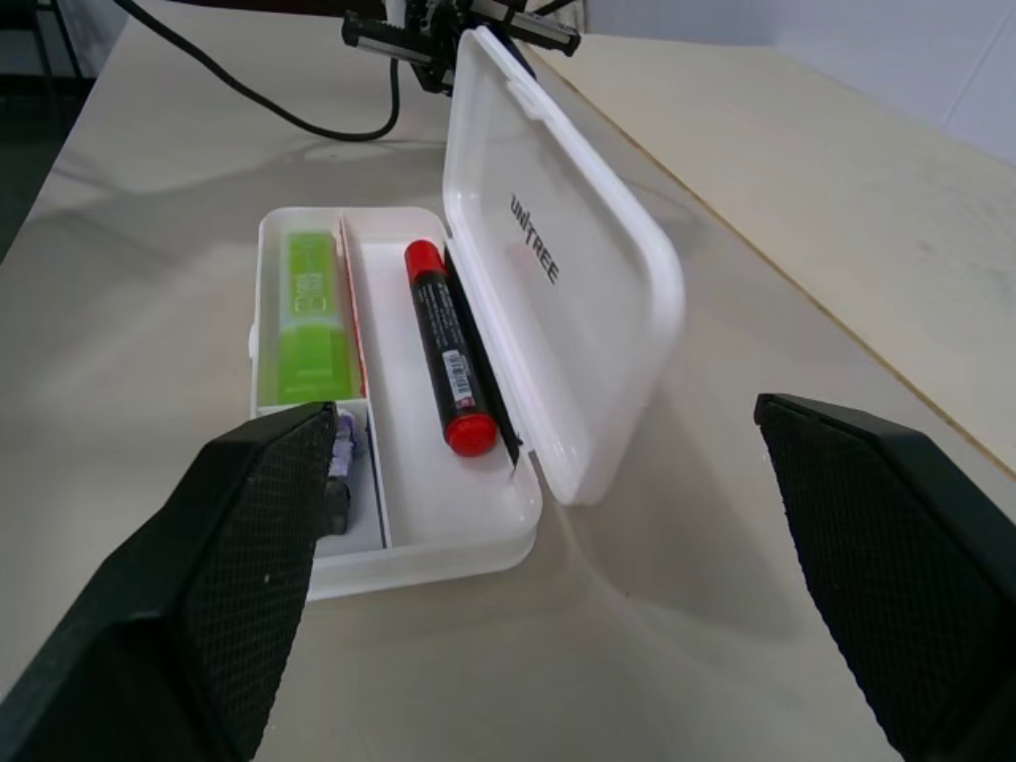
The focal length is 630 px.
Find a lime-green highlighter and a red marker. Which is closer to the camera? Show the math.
Lime-green highlighter: pixel (311, 332), depth ~ 22.8 cm
Red marker: pixel (470, 429), depth ~ 20.2 cm
Comparison: 20.2 < 22.8
Answer: red marker
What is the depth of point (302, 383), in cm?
21.1
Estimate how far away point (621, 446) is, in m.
0.166
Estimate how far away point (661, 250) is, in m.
0.131
